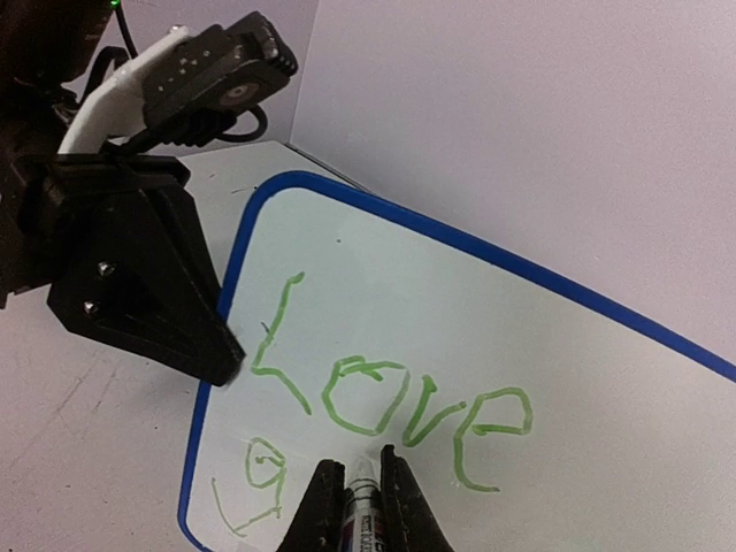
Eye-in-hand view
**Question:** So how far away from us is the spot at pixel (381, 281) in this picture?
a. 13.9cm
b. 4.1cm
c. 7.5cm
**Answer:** a.

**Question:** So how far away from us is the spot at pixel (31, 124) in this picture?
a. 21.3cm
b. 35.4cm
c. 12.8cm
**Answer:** c.

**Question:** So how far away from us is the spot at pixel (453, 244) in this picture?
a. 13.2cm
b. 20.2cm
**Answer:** a.

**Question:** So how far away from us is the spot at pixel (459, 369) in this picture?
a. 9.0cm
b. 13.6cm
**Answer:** b.

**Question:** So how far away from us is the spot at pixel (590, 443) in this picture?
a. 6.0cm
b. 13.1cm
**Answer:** b.

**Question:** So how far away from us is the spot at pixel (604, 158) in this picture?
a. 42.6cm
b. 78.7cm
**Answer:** a.

